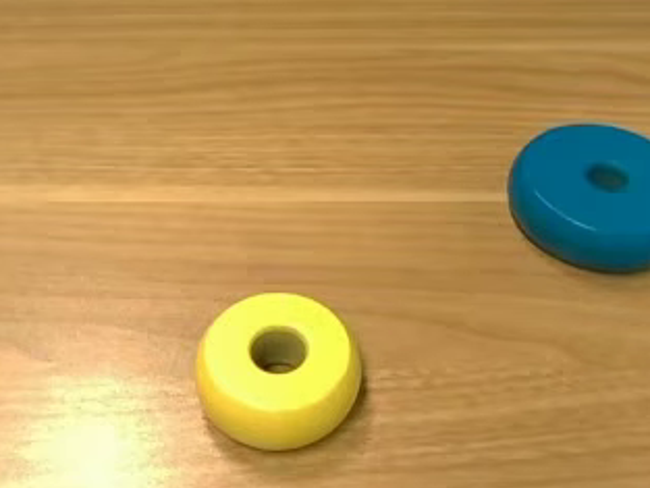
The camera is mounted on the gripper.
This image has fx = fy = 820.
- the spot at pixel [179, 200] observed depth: 12.0 inches
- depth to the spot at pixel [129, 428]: 9.3 inches
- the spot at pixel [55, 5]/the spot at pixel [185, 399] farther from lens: the spot at pixel [55, 5]
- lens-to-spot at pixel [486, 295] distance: 10.9 inches
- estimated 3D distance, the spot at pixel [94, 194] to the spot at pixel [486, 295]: 5.9 inches
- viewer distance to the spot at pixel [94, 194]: 12.0 inches
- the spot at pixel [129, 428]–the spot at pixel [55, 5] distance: 10.0 inches
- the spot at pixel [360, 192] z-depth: 12.3 inches
